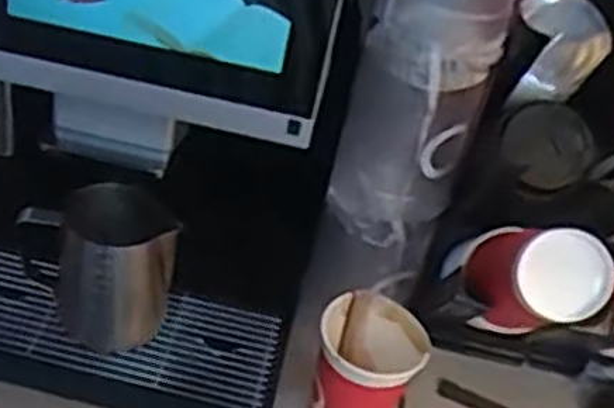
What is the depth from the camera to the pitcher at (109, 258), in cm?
76.1
